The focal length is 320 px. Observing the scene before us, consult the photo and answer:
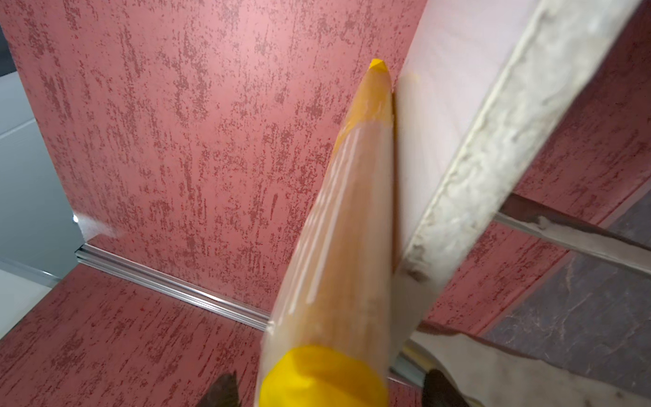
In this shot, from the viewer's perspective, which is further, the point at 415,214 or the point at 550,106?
the point at 415,214

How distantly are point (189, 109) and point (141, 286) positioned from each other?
52.3 centimetres

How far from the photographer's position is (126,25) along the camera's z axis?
0.442m

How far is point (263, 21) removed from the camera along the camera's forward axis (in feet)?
1.318

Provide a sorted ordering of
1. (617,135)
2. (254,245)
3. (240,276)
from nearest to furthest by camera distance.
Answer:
(617,135) < (254,245) < (240,276)

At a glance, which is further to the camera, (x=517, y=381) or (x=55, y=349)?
(x=55, y=349)

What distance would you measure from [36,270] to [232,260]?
20.02 inches

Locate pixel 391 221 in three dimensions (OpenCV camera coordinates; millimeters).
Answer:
(21, 5, 102)

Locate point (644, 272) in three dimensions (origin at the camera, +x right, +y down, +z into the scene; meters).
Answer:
(0.267, 0.054, 0.265)

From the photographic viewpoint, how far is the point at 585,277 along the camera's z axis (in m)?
0.443

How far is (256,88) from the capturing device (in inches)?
17.93

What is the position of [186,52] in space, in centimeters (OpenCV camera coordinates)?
(-19.4, -19.7, 44.7)

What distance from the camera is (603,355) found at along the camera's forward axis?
0.382 metres

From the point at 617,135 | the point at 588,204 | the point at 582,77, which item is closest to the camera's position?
the point at 582,77

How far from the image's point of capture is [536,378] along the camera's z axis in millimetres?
141

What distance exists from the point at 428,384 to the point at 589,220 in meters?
0.531

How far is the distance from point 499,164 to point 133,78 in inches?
22.08

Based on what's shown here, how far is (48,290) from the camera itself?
2.464 feet

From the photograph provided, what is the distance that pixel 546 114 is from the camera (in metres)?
0.065

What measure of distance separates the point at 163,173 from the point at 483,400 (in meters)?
0.607

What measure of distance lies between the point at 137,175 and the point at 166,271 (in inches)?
11.37

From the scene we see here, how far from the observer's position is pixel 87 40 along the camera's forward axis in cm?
46.8
